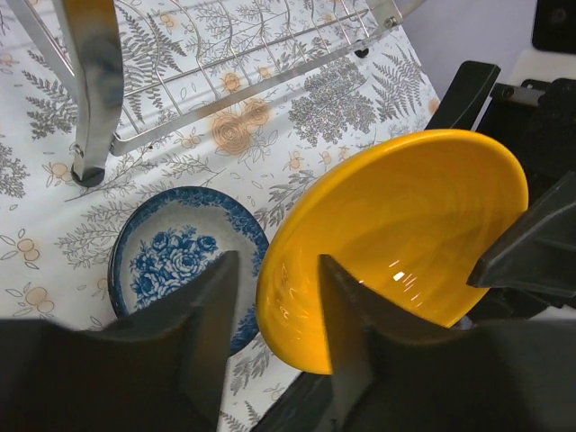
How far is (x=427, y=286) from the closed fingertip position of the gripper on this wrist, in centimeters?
8.1

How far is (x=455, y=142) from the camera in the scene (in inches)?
4.75

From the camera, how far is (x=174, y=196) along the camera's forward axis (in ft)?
0.788

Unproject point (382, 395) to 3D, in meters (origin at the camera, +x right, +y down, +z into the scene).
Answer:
(0.018, 0.030, 0.060)

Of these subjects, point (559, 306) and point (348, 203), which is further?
point (559, 306)

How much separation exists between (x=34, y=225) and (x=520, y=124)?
33.2 centimetres

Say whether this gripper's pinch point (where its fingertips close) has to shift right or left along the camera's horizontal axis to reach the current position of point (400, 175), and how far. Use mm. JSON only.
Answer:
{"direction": "right", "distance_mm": 48}

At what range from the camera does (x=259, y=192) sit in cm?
35.6

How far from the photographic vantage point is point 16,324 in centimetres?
3.4

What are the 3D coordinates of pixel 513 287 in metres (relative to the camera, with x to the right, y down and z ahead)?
(0.103, 0.030, 0.154)

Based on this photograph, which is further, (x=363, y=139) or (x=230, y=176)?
(x=363, y=139)

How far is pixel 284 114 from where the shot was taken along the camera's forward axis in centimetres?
39.0

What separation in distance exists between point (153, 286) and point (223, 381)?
162mm

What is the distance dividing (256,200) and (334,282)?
0.250 metres

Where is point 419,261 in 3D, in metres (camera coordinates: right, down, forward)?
(0.069, 0.021, 0.174)

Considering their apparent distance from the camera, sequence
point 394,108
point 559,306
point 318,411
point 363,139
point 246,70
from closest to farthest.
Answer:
point 559,306
point 318,411
point 246,70
point 363,139
point 394,108

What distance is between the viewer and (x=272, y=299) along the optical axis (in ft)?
0.445

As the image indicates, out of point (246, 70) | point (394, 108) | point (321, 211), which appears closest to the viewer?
point (321, 211)

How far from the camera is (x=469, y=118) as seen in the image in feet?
0.685

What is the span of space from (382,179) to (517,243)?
6.2 cm

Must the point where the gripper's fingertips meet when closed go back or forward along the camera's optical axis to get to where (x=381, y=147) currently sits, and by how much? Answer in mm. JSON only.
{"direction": "back", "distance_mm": 39}

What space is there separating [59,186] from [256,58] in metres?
0.238

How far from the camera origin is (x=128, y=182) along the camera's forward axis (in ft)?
0.956

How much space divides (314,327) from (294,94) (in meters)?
0.308

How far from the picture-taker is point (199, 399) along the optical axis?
82 mm

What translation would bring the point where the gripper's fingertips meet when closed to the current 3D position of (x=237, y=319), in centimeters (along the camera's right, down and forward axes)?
(-3.1, 5.7, 11.4)

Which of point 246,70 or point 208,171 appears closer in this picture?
point 208,171
